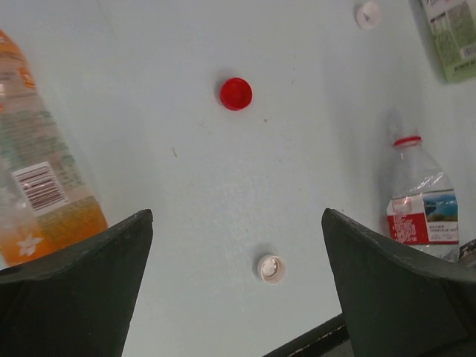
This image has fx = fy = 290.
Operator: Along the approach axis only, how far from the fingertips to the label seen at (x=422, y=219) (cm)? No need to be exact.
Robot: Around 10 centimeters.
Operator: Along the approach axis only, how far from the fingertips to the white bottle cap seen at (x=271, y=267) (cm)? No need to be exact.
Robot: Around 5 centimeters.
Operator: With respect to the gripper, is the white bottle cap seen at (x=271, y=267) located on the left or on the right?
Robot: Right.
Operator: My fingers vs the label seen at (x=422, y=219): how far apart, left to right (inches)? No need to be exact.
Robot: Right: 9 inches.
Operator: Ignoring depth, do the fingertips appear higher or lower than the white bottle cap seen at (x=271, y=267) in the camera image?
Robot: Higher.
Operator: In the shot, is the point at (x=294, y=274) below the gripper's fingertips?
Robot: Yes.
